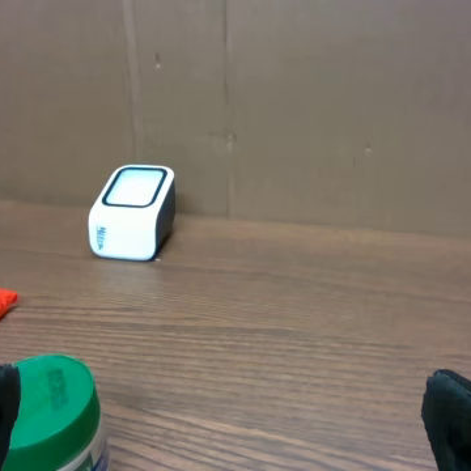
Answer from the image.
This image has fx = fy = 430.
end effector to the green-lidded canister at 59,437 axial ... 8 cm
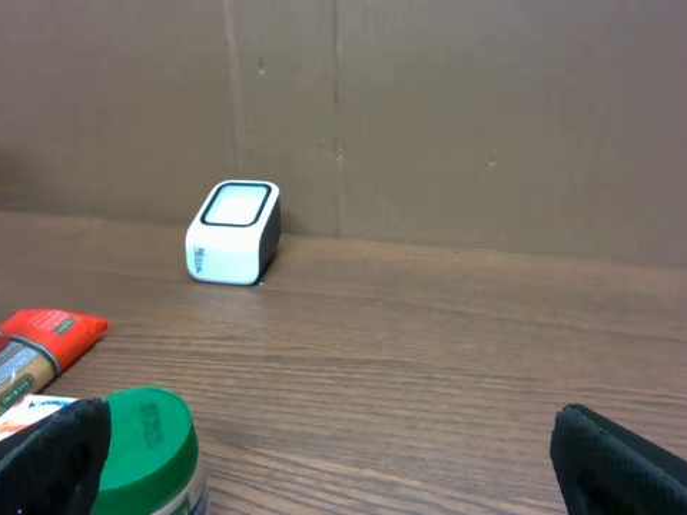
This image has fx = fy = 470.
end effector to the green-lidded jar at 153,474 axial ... 8 cm
